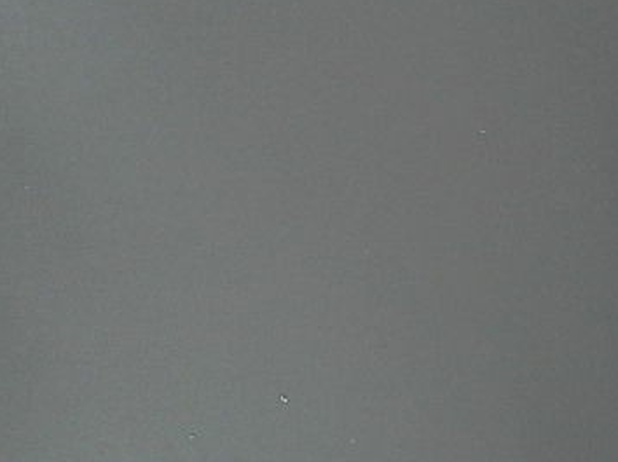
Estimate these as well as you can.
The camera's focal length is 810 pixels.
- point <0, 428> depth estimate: 38.8 cm.
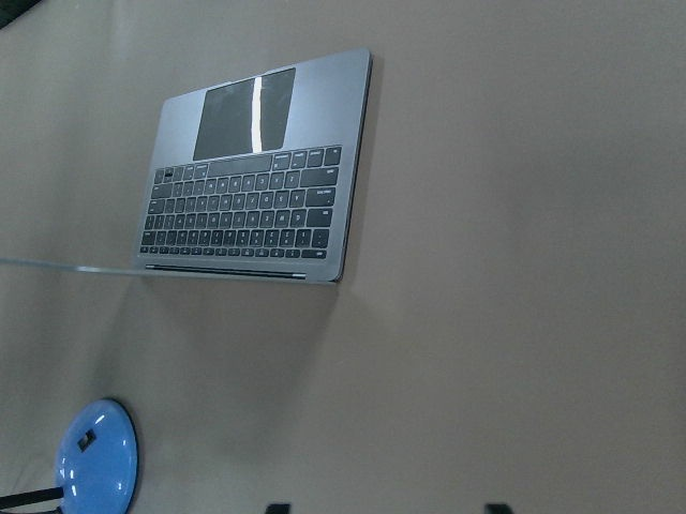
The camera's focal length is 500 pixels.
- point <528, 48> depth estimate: 35.7 cm.
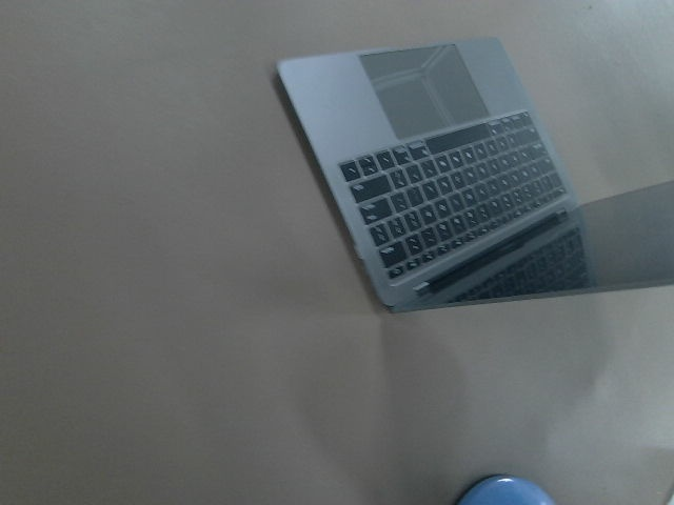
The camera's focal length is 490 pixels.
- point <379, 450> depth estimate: 34.0 cm.
